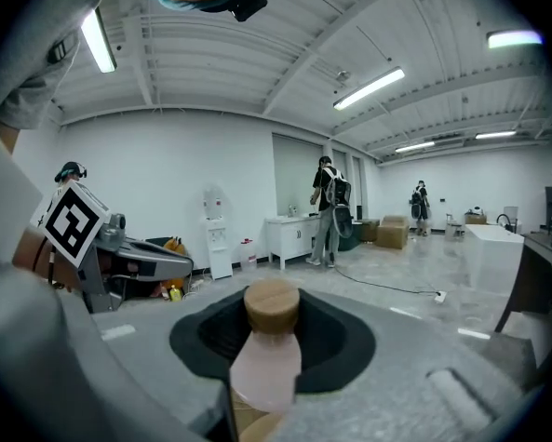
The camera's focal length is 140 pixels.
Seen from the camera, the point at [279, 125] lies at a depth of 2.63 m.
Measured from the camera, the point at [389, 222] is 2.93 m away.
The distance between the lens and the point at [256, 169] is 2.43 m.
The picture puts the point at [183, 141] at a depth of 1.80 m.
Measured point to point, the point at [389, 222] and the point at [383, 239] are 0.48 m apart.
